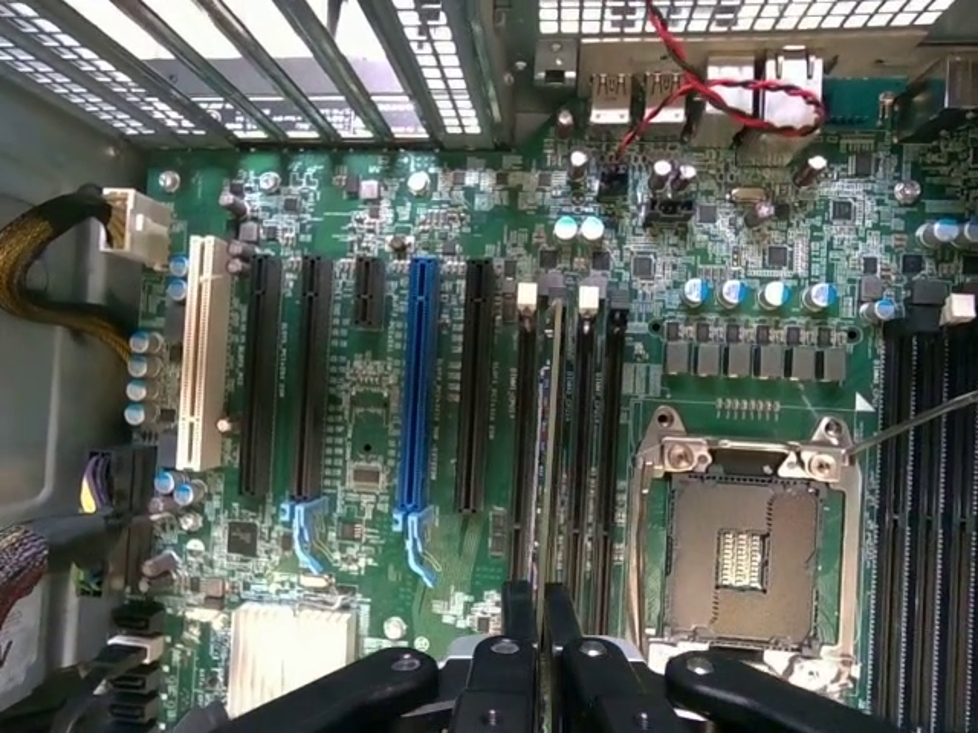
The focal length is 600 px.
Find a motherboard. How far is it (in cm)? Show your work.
Location: (433, 377)
Endpoints: (130, 404), (946, 398)
Size in pixels = √((946 − 130)² + (404 − 398)²) = 816 px
Real size ≈ 29.3 cm
Depth = focal length × real size / size in pixels = 600 × 29.3 / 816 = 21.5 cm
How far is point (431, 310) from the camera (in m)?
0.22
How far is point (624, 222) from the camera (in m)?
0.22
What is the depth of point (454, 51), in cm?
15.8
